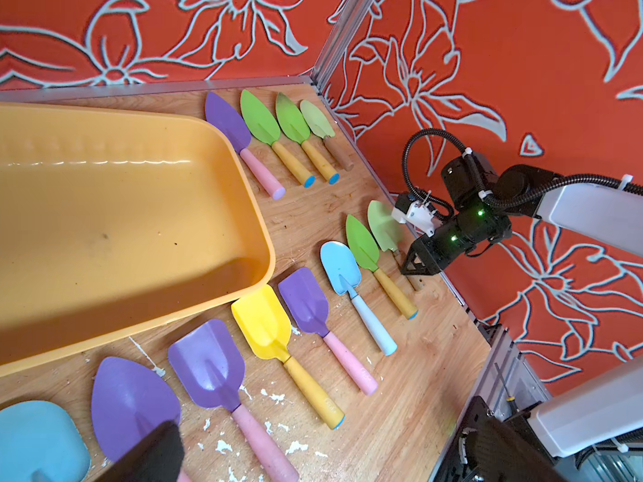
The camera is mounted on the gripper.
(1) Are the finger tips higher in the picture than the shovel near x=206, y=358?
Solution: No.
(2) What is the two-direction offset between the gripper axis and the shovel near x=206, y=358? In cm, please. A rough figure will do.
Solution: It's 14 centimetres to the left and 17 centimetres down.
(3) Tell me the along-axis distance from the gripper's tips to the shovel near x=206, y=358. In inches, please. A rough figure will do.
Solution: Looks like 8 inches.
